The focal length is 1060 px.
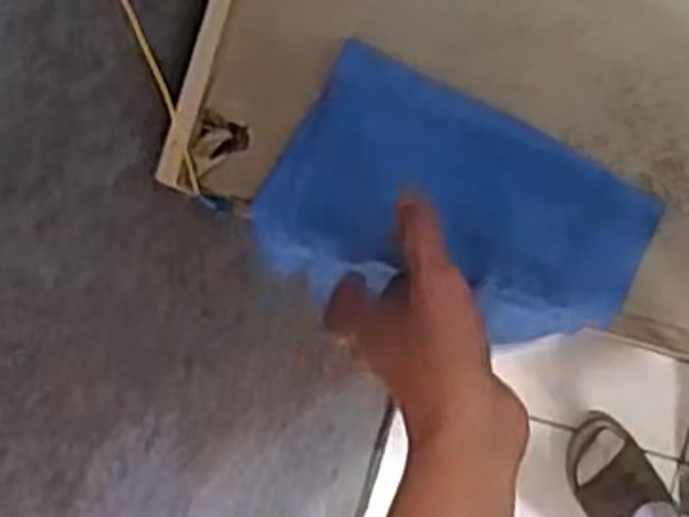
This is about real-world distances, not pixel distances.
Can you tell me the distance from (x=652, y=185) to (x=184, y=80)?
0.259 meters

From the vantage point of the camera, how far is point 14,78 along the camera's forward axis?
19.08 inches

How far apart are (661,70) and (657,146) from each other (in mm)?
39

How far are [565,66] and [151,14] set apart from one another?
0.214 meters

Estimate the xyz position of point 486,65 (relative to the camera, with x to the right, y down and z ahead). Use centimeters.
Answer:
(7.6, -10.4, 56.6)

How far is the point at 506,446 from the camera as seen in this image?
0.464 meters

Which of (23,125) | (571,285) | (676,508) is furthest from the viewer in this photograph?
(676,508)

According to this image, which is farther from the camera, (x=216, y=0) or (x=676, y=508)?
(x=676, y=508)

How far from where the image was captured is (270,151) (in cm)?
59.8

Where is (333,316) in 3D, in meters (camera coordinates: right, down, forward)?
(-0.005, 0.031, 0.579)

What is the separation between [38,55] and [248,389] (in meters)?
0.430

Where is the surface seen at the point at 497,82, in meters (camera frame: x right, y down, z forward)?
(0.082, -0.094, 0.565)

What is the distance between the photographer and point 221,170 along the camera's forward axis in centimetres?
59.8

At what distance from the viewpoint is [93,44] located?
0.529 meters

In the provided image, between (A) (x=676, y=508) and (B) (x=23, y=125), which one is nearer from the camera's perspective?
(B) (x=23, y=125)

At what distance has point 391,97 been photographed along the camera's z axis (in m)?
0.553

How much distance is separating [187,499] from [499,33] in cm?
44.0

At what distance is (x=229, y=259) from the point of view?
77.4cm

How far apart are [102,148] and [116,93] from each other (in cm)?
2.9

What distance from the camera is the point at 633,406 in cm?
136.5

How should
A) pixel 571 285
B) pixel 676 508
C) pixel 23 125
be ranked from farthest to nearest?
pixel 676 508
pixel 571 285
pixel 23 125

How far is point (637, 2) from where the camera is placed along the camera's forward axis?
54.5 centimetres
